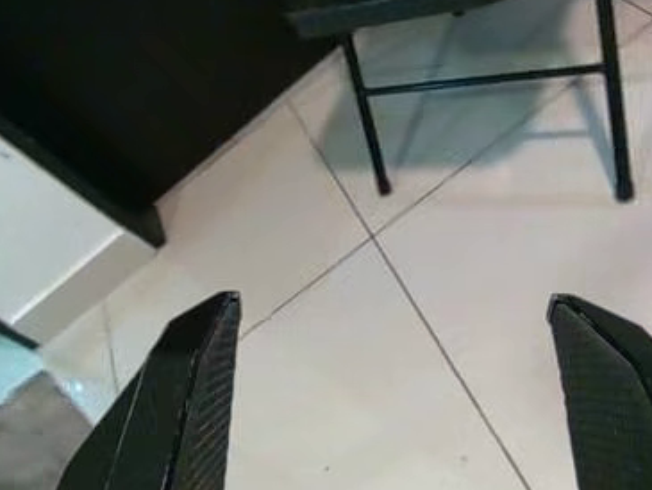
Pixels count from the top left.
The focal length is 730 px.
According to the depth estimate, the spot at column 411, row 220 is 98.0 cm from the camera.
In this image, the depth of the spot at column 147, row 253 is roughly 124.9 cm.
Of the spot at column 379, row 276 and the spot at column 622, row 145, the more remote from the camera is the spot at column 379, row 276.
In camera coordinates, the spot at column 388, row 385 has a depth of 87.4 cm.
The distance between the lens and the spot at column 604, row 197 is 84.8 cm.
